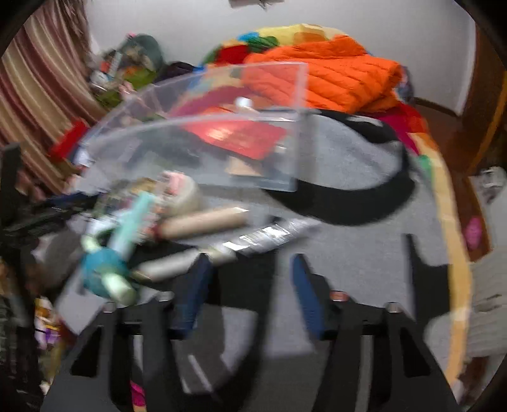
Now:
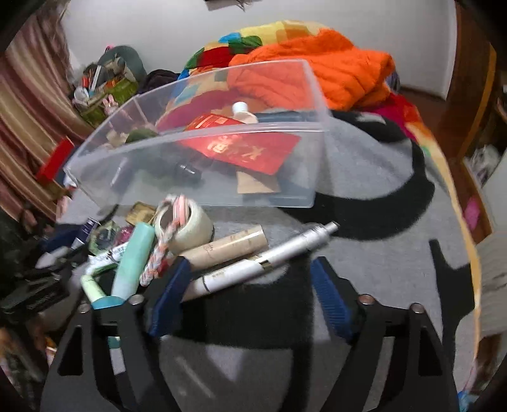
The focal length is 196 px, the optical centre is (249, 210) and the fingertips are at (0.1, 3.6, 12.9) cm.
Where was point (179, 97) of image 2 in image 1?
[194, 90]
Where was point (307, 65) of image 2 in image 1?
[304, 68]
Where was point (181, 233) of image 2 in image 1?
[175, 201]
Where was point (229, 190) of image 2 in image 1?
[223, 172]
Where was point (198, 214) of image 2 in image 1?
[193, 189]
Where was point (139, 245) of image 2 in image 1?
[139, 210]
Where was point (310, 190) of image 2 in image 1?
[292, 177]
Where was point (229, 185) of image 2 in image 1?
[223, 168]
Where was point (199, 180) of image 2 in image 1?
[198, 162]
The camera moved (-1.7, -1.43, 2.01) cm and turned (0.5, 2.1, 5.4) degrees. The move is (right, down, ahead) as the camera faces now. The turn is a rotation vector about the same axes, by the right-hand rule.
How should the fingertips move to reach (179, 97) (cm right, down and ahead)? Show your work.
In image 1: (194, 90)
Lens distortion: too large to triangulate
Estimated depth ≈ 22.4 cm
Right of the camera ≈ -9.6 cm
Down from the camera ≈ -15.5 cm
From the fingertips = (right, down, depth) − fingertips = (-9.6, -15.5, 22.4) − (0.1, 3.6, 12.9) = (-9.7, -19.1, 9.5) cm
Would the fingertips close on that exact spot? no
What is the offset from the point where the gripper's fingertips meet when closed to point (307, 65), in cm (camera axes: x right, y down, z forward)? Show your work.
In image 1: (304, 68)
Lens distortion: too large to triangulate
Estimated depth ≈ 14.8 cm
Right of the camera ≈ 5.7 cm
Down from the camera ≈ -14.3 cm
From the fingertips = (right, down, depth) − fingertips = (5.7, -14.3, 14.8) − (0.1, 3.6, 12.9) = (5.6, -17.9, 1.9) cm
Would the fingertips close on that exact spot? no
